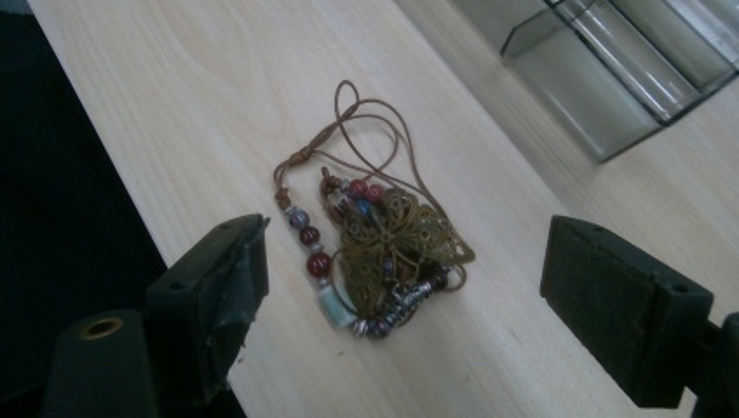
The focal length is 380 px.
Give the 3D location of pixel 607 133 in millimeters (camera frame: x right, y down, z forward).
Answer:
(103, -33, 161)

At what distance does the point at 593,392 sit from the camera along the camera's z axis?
0.139 metres

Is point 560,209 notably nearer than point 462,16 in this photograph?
Yes

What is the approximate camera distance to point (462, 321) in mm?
144

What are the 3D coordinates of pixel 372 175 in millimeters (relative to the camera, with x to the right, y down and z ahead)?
(2, -15, 157)

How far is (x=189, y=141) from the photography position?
0.522 ft

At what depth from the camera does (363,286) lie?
14.2 cm

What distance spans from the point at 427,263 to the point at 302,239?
0.162ft

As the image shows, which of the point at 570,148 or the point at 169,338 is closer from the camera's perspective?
the point at 169,338

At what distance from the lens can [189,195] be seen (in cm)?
15.4

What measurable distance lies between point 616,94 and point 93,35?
0.237 m

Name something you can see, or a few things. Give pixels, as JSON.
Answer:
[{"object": "beaded cord necklace", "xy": [384, 253]}]

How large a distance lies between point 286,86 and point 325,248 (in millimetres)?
74

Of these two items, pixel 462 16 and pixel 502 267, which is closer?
pixel 502 267

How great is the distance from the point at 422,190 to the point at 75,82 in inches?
6.25

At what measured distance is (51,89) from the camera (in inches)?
6.70

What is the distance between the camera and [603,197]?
15.7 centimetres

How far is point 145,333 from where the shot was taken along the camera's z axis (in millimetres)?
62
